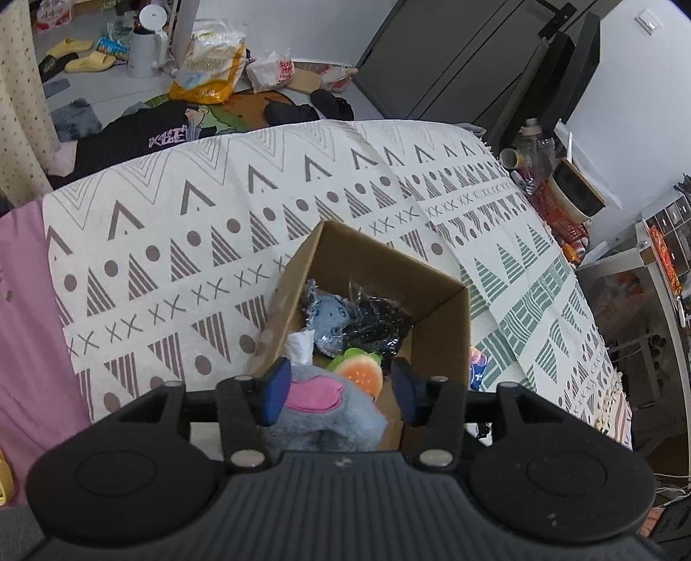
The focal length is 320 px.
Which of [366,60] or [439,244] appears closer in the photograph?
[439,244]

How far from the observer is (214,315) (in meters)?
0.272

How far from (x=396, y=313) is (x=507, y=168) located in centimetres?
70.9

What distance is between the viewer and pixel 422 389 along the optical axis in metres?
0.103

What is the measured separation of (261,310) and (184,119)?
757 millimetres

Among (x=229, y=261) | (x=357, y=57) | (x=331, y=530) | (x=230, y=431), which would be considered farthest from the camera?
(x=357, y=57)

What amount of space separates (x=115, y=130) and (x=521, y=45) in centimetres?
137.2

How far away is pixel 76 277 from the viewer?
221 mm

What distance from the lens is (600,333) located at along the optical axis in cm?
80.4

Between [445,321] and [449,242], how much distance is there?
7.53 inches

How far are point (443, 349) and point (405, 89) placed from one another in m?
1.389

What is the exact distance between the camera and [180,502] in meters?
0.043

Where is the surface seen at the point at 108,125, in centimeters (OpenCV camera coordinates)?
(-67.4, -46.7, 65.8)

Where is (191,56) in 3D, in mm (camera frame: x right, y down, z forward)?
(-486, -748, 759)

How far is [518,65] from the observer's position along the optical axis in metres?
0.839

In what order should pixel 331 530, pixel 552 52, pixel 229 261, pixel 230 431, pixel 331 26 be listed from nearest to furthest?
pixel 331 530 < pixel 230 431 < pixel 229 261 < pixel 552 52 < pixel 331 26

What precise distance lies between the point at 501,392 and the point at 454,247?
15.43 inches

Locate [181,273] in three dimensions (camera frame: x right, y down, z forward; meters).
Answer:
(-0.149, -0.013, 0.274)

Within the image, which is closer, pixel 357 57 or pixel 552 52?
pixel 552 52

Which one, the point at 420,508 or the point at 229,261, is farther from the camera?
the point at 229,261

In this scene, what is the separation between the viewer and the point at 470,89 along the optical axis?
3.401 feet

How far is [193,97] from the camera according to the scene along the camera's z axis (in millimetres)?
885

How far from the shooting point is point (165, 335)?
247mm
